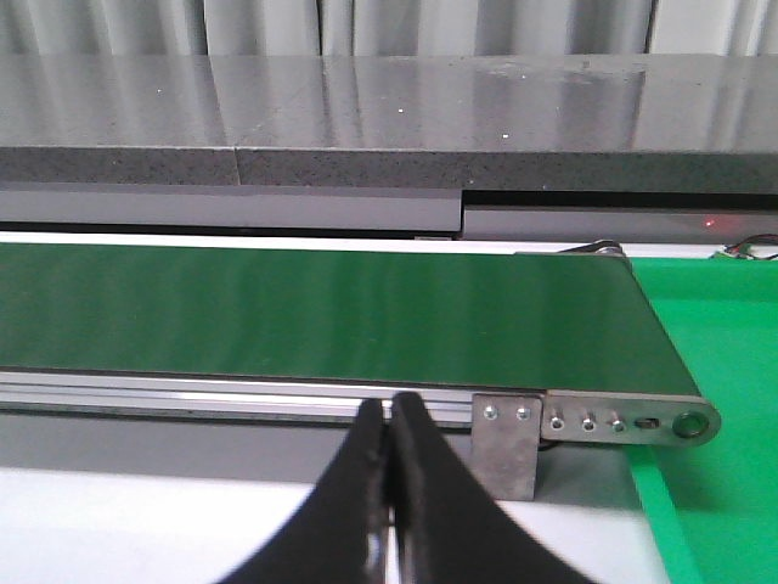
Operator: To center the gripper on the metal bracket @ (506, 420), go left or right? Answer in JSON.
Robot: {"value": "right"}
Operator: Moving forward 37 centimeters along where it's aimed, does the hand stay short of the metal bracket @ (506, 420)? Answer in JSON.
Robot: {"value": false}
